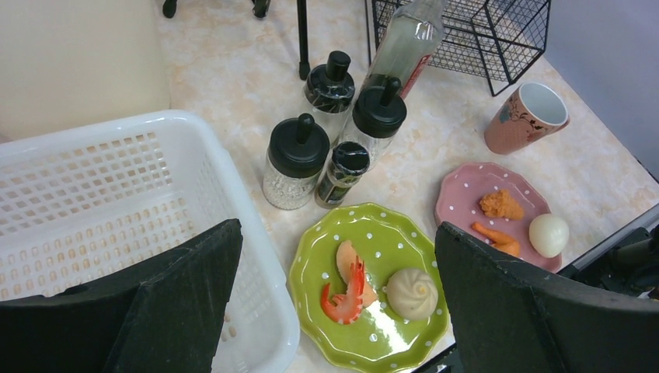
Say the pink cup is blown leftward. Does it drift toward the middle or the edge of the image?
The middle.

Moving sideways at a steady speed, the pink cup would exit the picture slowest by heading which way, right or left?
Left.

